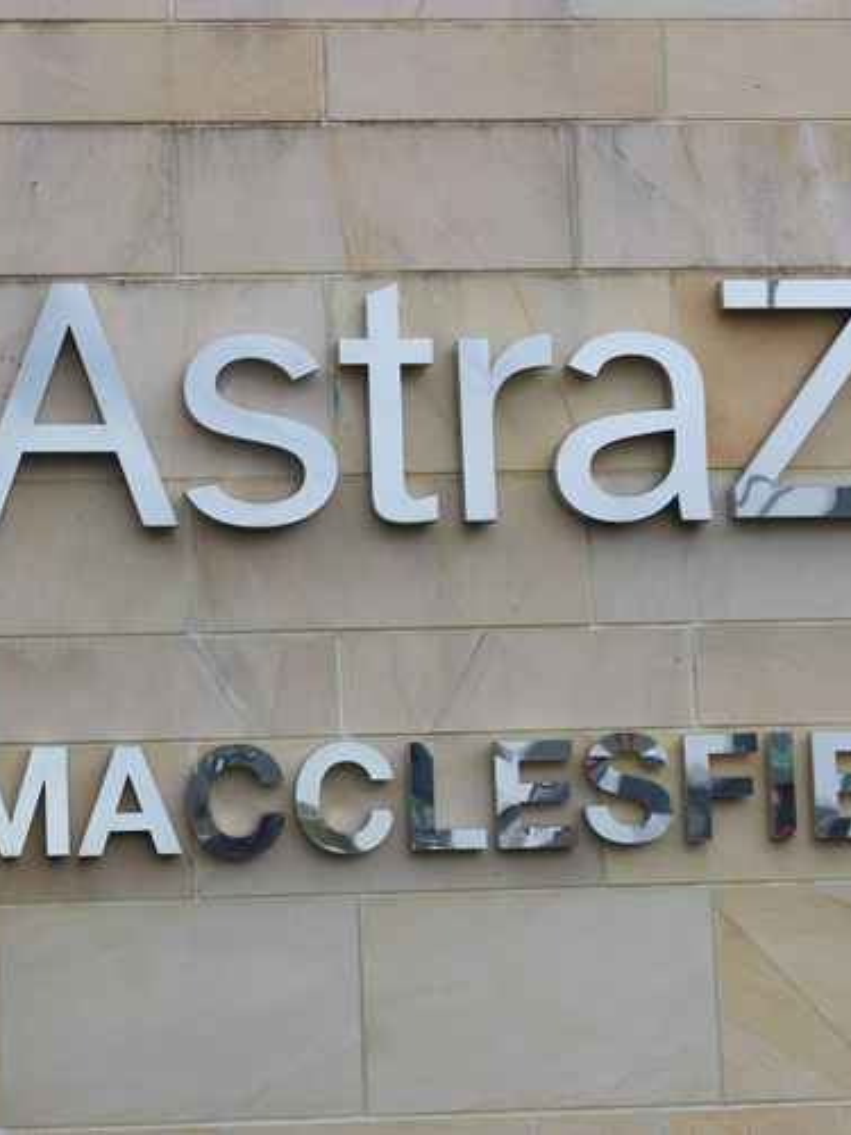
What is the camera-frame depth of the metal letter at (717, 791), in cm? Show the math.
Opposite edges: (704, 732), (704, 842)
Real size across the line of sight ≈ 26.5 cm
Apparent size = 842 − 732 = 110 px
Focal length ≈ 2530 px
Distance = focal length × real size / apparent size = 2530 × 26.5 / 110 = 609.5 cm
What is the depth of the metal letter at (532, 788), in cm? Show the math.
Opposite edges: (532, 739), (532, 851)
Real size across the line of sight ≈ 26.9 cm
Apparent size = 851 − 739 = 112 px
Distance = focal length × real size / apparent size = 2530 × 26.9 / 112 = 607.7 cm
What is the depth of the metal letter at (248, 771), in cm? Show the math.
Opposite edges: (235, 743), (236, 863)
Real size across the line of sight ≈ 28.2 cm
Apparent size = √((236 − 235)² + (863 − 743)²) = 120 px
Distance = focal length × real size / apparent size = 2530 × 28.2 / 120 = 594.5 cm
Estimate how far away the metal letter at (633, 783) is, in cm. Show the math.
Opposite edges: (627, 731), (627, 848)
Real size across the line of sight ≈ 27.9 cm
Apparent size = 848 − 731 = 117 px
Distance = focal length × real size / apparent size = 2530 × 27.9 / 117 = 603.3 cm
